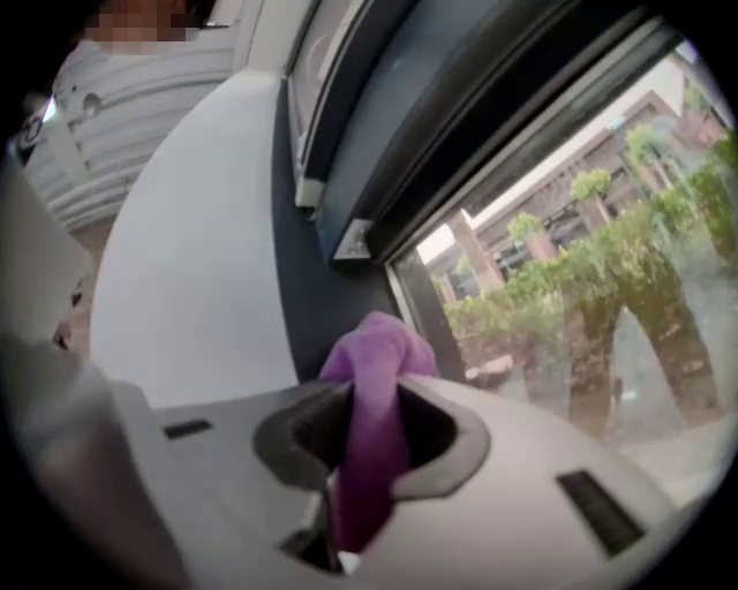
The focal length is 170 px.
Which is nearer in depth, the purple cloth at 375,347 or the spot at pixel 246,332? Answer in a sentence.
The nearer to the camera, of the purple cloth at 375,347 and the spot at pixel 246,332, is the purple cloth at 375,347.
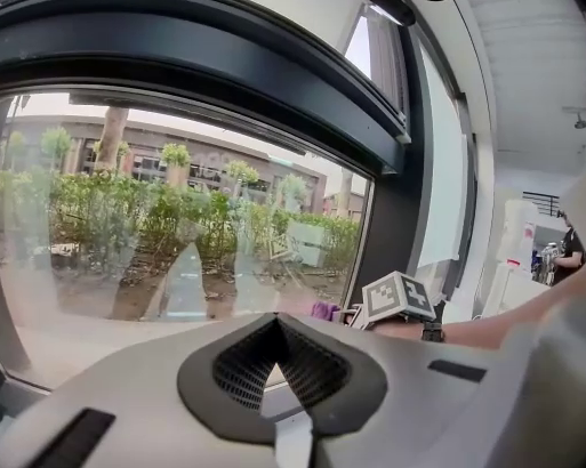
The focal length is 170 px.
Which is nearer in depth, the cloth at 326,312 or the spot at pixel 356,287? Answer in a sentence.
The nearer to the camera, of the cloth at 326,312 and the spot at pixel 356,287, is the cloth at 326,312.
